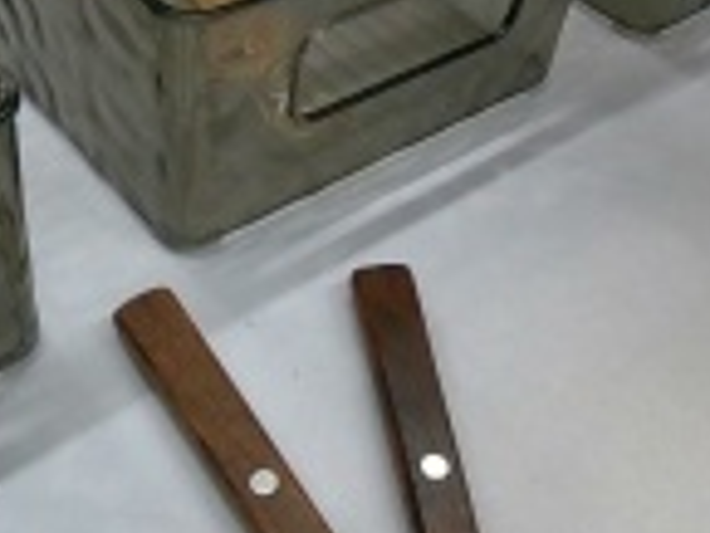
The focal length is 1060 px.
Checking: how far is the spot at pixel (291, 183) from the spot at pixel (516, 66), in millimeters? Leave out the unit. 88
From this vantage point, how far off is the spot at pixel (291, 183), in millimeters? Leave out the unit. 288
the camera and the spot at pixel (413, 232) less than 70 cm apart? Yes
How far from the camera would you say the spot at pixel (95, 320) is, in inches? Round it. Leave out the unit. 10
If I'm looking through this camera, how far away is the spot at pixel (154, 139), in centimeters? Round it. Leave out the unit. 26
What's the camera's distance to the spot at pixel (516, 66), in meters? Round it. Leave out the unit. 0.33
